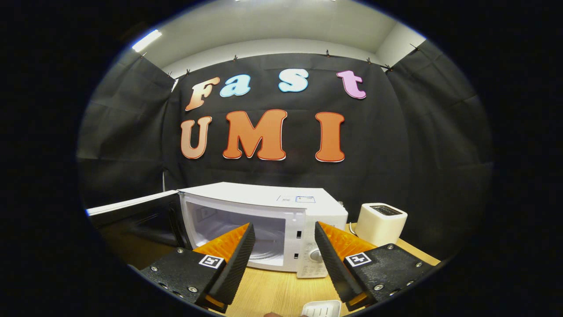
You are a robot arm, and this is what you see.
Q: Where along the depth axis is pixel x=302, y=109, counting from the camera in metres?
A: Roughly 0.723 metres
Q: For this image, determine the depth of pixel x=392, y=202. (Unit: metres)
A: Roughly 0.617 metres
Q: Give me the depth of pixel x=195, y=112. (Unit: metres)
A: Roughly 0.744 metres
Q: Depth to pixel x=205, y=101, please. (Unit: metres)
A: Roughly 0.751 metres
